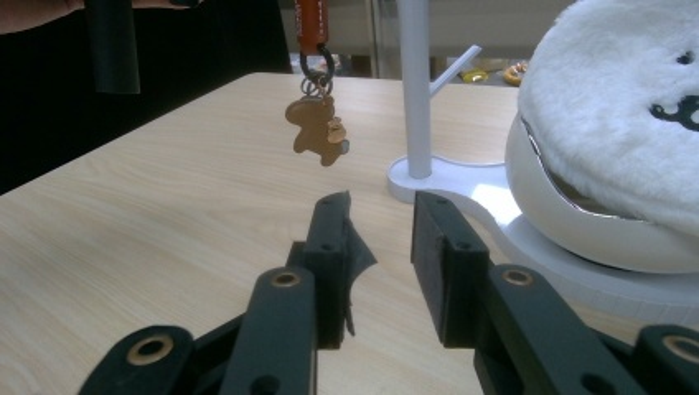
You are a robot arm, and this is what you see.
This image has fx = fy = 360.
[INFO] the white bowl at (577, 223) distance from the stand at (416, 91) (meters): 0.141
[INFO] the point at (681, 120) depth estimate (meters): 0.156
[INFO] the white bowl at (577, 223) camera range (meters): 0.177
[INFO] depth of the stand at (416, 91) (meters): 0.264
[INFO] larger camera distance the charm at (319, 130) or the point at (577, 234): charm at (319, 130)
